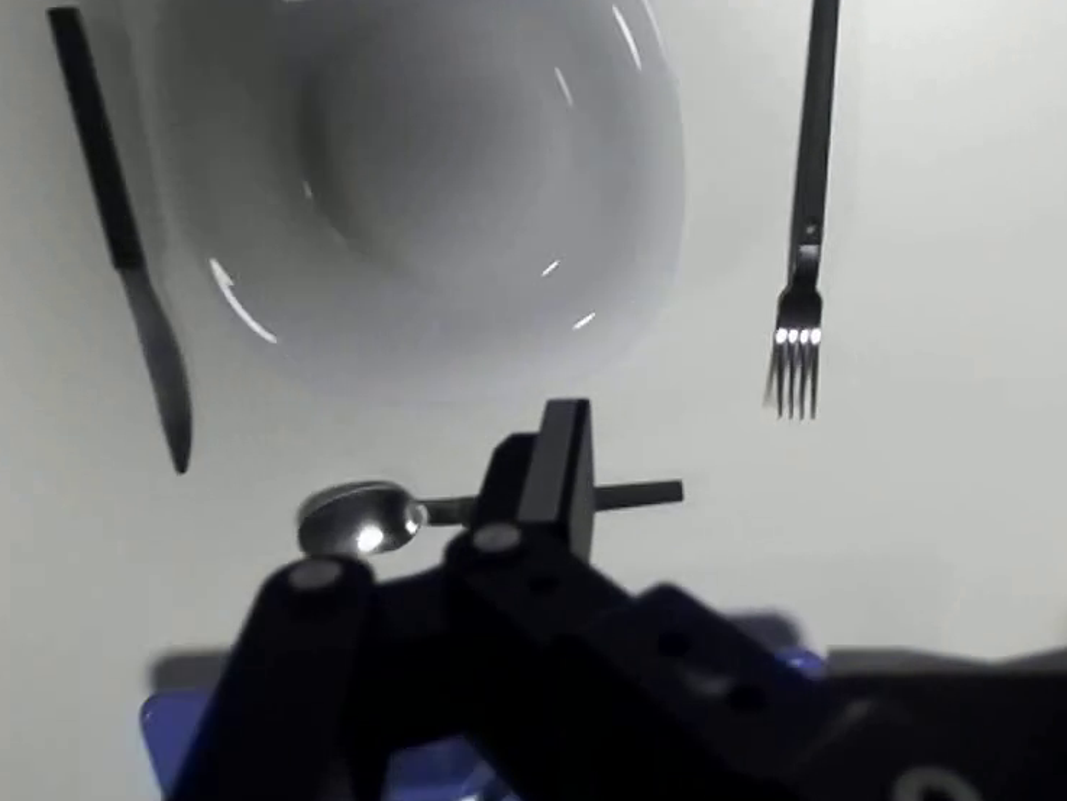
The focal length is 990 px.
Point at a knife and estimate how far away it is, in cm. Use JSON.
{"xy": [164, 361], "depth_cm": 47.8}
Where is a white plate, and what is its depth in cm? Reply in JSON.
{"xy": [422, 158], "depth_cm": 44.2}
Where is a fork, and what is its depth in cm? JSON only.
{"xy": [801, 303], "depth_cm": 47.1}
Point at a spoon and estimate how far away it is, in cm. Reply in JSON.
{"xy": [364, 517], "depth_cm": 49.4}
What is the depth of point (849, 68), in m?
0.433
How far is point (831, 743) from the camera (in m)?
0.077
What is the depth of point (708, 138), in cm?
44.4
